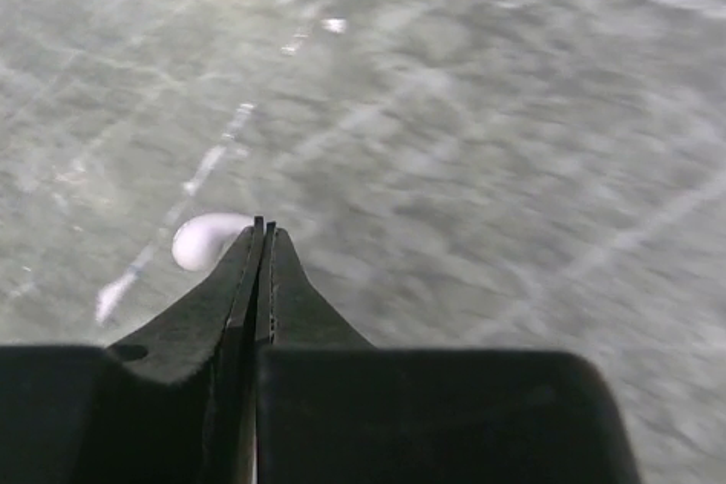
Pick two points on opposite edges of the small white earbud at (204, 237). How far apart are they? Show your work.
Actual span ≈ 2.8 cm
Endpoints: (180, 263), (228, 213)
Apparent span = √((228 - 180)² + (263 - 213)²) = 69 px
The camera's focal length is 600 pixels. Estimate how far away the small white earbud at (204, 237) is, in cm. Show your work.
Depth = focal length · actual span / apparent span = 600 · 2.8 / 69 = 24.3 cm
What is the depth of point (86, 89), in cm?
23.3
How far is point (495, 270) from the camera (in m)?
0.250
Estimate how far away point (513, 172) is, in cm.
24.6
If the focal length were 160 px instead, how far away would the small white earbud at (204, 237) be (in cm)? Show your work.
Depth = focal length · actual span / apparent span = 160 · 2.8 / 69 = 6.5 cm
